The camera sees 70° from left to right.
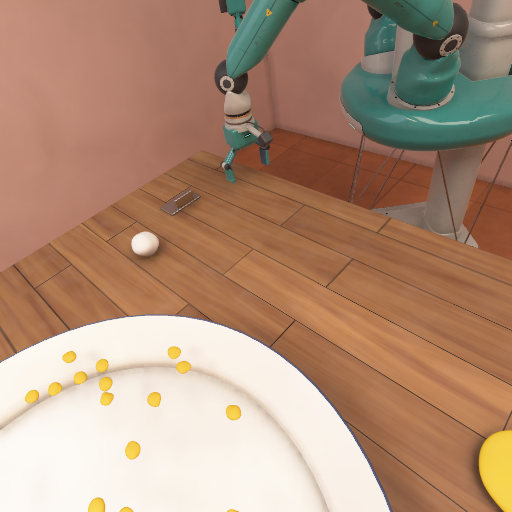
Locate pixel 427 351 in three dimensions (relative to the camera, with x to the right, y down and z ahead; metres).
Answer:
(0.259, 0.144, 0.551)

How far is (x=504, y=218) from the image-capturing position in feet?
5.693

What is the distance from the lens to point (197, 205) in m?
0.920

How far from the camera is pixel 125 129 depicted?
1.925 meters

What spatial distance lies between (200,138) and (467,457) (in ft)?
7.198

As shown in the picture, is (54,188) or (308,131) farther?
(308,131)

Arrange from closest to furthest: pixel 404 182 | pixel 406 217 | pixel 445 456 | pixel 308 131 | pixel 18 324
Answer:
1. pixel 445 456
2. pixel 18 324
3. pixel 406 217
4. pixel 404 182
5. pixel 308 131

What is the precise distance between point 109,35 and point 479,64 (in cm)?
154.9

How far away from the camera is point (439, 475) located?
1.434ft

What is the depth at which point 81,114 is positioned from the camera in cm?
173.8

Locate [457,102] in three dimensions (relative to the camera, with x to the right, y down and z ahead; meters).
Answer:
(0.497, -0.379, 0.901)

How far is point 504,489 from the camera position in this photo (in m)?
0.405

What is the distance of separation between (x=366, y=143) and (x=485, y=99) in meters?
1.472

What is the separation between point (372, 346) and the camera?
0.571m

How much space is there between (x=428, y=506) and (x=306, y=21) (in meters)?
2.360

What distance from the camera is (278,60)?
2.406 metres

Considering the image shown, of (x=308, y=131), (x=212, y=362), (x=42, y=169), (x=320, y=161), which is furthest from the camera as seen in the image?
(x=308, y=131)

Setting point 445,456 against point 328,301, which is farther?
point 328,301

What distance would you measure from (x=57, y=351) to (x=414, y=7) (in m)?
0.880

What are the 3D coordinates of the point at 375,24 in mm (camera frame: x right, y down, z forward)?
(358, -694, 1096)

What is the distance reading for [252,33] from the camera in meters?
0.679

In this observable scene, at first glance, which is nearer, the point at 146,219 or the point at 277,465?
the point at 277,465

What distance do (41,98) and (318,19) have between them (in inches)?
59.49
